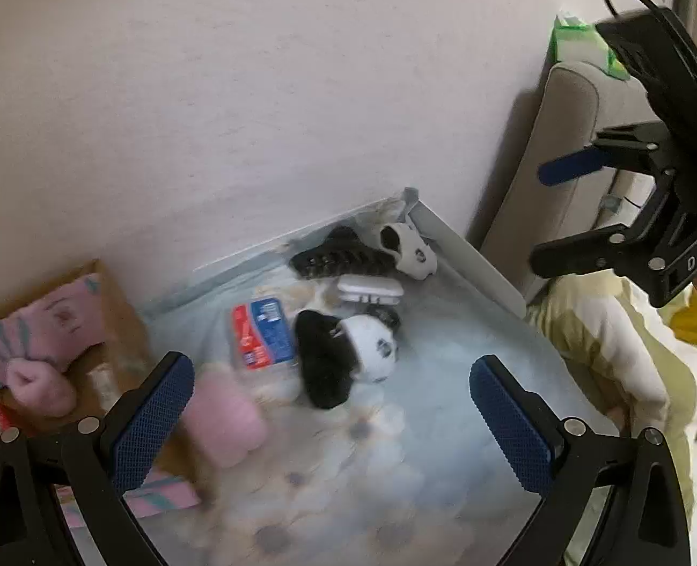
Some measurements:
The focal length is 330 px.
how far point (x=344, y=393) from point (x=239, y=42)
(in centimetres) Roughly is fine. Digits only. 29
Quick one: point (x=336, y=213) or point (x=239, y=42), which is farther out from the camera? point (x=336, y=213)
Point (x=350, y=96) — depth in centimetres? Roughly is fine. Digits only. 28
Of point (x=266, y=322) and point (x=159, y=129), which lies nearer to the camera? point (x=159, y=129)
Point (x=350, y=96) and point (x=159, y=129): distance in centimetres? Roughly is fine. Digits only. 18
